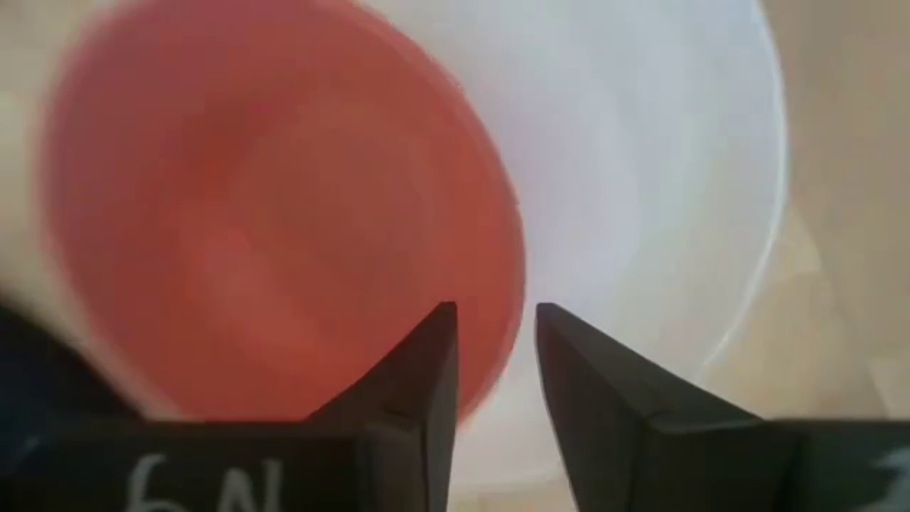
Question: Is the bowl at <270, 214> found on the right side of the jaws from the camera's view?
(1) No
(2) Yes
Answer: 1

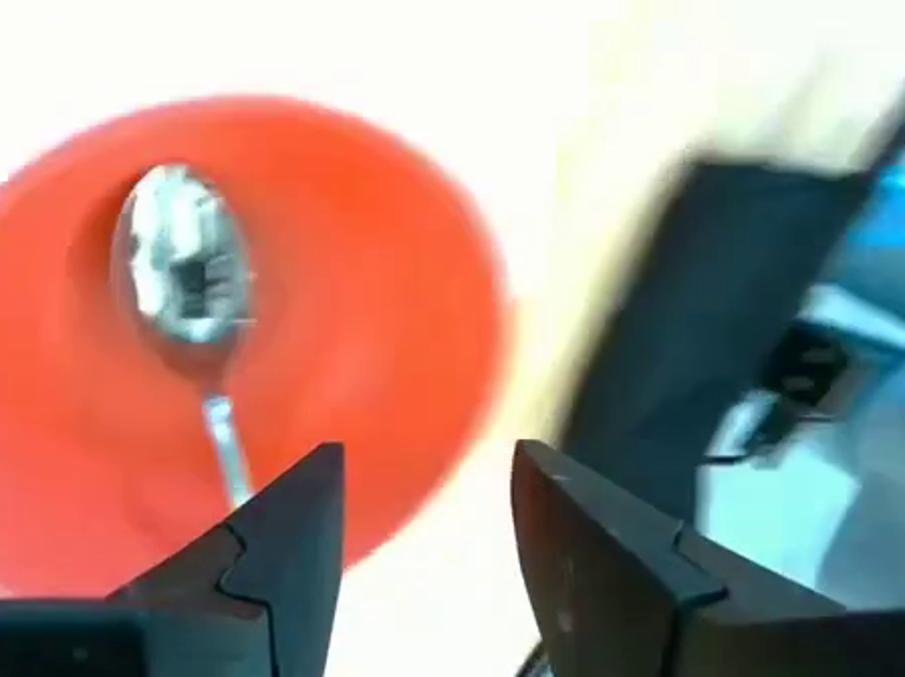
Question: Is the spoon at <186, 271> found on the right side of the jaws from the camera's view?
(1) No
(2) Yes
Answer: 1

